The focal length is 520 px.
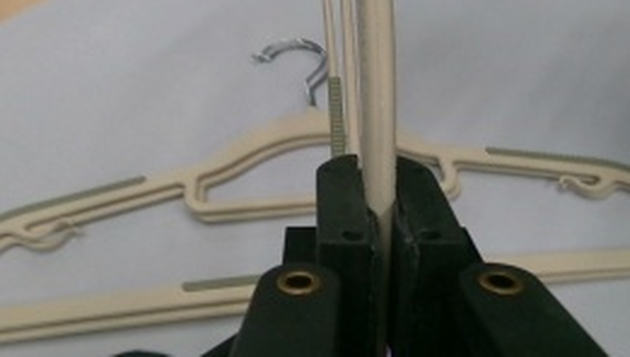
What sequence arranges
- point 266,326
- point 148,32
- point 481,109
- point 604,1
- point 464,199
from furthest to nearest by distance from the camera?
point 604,1 > point 148,32 > point 481,109 > point 464,199 > point 266,326

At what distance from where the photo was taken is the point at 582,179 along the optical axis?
309 millimetres

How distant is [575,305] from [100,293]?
237 millimetres

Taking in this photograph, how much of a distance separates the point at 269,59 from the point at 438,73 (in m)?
0.122

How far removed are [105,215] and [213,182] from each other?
0.205 feet

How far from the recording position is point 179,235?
11.20 inches

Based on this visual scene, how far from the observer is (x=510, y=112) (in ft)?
1.137

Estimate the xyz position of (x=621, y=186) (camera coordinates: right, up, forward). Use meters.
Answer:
(0.180, -0.005, 0.306)

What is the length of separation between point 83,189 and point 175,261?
0.078m

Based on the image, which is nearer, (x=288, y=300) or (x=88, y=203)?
(x=288, y=300)

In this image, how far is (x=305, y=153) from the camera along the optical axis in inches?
12.70

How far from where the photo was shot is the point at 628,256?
27.4 cm

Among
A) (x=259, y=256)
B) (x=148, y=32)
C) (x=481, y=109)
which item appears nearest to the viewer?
(x=259, y=256)

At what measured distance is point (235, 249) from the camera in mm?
279

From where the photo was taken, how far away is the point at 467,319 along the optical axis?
0.069 meters

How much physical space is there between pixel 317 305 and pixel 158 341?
20.4 cm

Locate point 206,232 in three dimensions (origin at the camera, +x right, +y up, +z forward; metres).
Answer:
(-0.059, -0.029, 0.285)

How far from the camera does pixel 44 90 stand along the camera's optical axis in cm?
35.5

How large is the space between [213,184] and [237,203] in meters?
0.024

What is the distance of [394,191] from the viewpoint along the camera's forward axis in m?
0.090

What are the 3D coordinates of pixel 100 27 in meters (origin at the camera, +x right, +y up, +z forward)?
(-0.166, 0.117, 0.400)

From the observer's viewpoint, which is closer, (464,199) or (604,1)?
(464,199)

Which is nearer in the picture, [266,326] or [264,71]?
[266,326]
